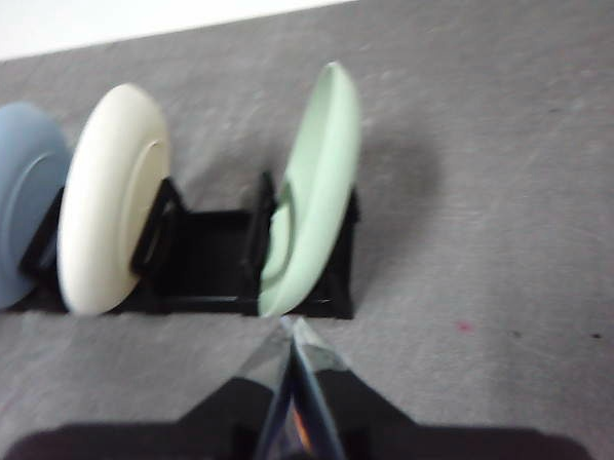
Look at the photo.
Q: Distance, please: fingertips to the blue plate at [12, 164]. Give it in cm.
A: 33.1 cm
